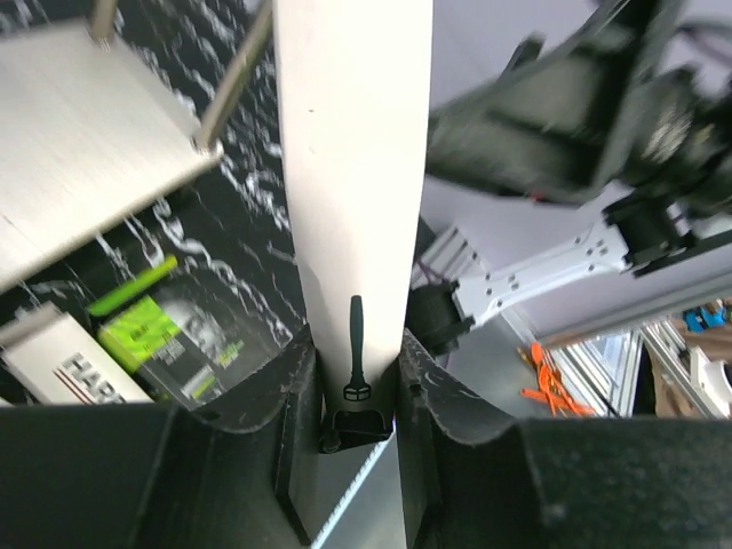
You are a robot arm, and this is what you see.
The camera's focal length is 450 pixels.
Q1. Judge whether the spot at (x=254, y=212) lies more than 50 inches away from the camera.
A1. No

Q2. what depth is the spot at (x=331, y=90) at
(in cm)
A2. About 9 centimetres from the camera.

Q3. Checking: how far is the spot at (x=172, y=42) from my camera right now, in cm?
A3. Its depth is about 63 centimetres.

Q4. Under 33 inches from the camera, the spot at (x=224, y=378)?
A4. Yes

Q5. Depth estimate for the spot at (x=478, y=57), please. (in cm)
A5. Roughly 67 centimetres.

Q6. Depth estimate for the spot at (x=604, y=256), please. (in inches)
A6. It's roughly 19 inches from the lens.

